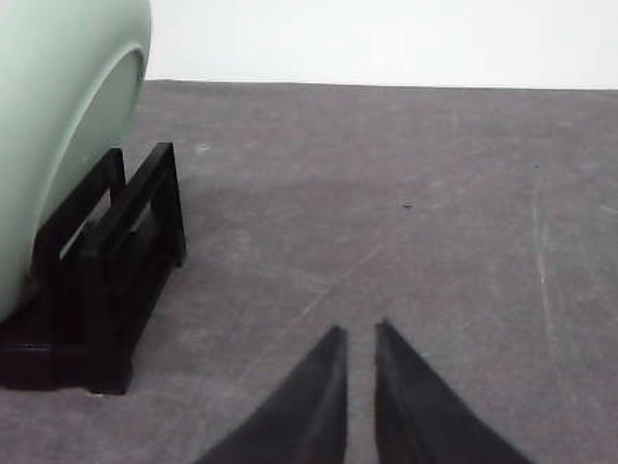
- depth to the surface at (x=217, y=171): 51.2 centimeters
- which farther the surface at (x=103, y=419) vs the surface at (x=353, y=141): The surface at (x=353, y=141)
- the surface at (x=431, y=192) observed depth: 48.2 centimeters
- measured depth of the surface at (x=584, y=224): 43.8 centimeters
